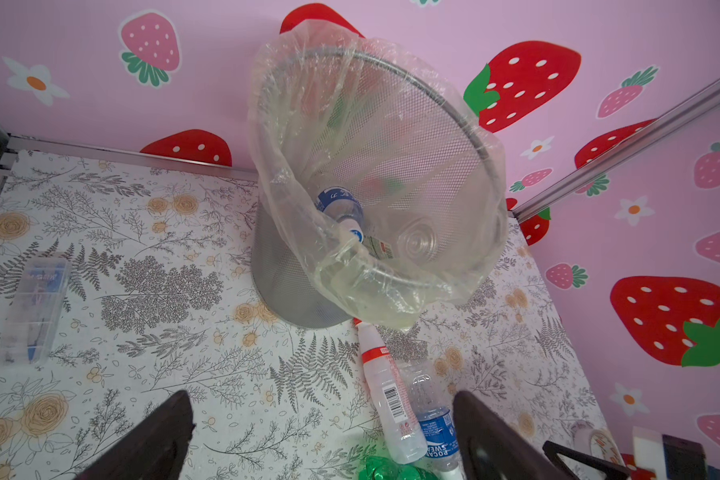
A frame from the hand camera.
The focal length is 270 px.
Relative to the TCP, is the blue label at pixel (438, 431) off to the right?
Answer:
Yes
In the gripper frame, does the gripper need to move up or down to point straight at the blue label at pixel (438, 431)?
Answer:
Down
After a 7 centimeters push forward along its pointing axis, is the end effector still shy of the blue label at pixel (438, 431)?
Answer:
Yes
